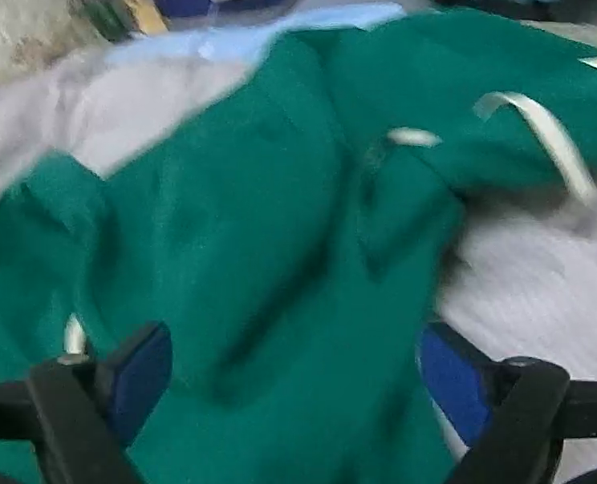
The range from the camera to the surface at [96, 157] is 65.4 centimetres.
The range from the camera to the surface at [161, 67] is 69.7 centimetres.
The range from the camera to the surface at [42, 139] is 72.7 centimetres.
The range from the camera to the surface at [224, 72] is 64.0 centimetres.
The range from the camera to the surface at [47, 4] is 113.9 centimetres.
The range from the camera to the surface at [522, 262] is 30.3 centimetres.
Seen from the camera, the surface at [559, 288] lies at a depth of 27.9 centimetres.
